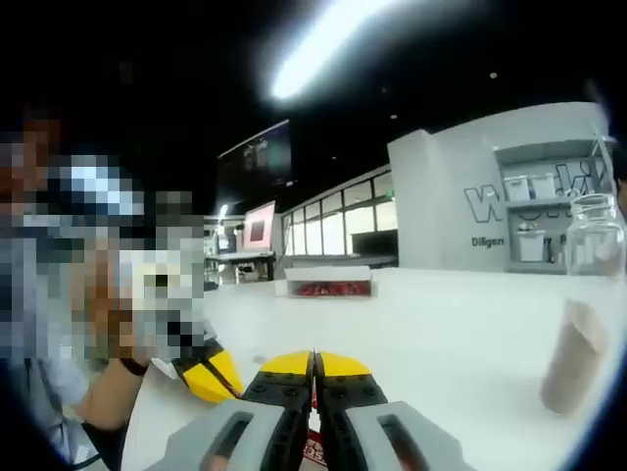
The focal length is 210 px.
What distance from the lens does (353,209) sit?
443.0 centimetres

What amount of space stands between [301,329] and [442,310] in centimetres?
29.3

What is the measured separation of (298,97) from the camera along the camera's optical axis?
6.220ft

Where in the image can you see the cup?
(592, 240)

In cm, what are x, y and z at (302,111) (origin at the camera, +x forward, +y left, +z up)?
(215.8, 16.6, 178.7)

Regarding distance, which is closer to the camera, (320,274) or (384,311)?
(384,311)

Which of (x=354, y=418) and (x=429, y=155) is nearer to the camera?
(x=354, y=418)

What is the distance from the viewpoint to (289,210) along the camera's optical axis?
6.02 m

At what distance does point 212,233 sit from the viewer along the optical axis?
4781mm

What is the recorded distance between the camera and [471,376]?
14.1 centimetres

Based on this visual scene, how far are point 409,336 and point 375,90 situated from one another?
2.54m

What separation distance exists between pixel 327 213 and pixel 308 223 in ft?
2.44

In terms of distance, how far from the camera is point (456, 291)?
496mm

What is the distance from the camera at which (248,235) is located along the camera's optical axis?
1.11m

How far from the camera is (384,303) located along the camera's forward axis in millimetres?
473

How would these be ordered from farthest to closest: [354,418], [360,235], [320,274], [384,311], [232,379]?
[360,235]
[320,274]
[384,311]
[232,379]
[354,418]

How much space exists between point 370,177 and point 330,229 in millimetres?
1647

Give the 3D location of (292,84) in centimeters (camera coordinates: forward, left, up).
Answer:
(145.2, 21.5, 157.6)
